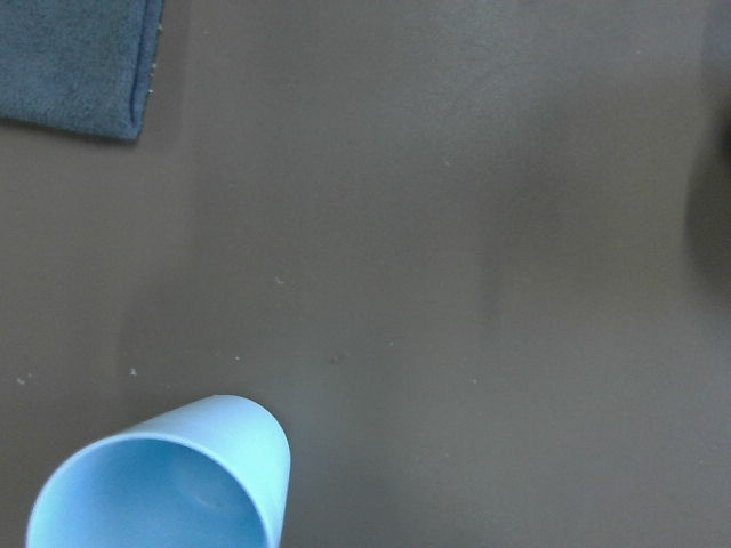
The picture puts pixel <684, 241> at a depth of 233 mm.
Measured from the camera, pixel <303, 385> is 242 mm away.
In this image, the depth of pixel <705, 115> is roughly 231 mm.
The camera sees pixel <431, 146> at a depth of 236 mm.
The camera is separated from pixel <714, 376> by 234 mm.
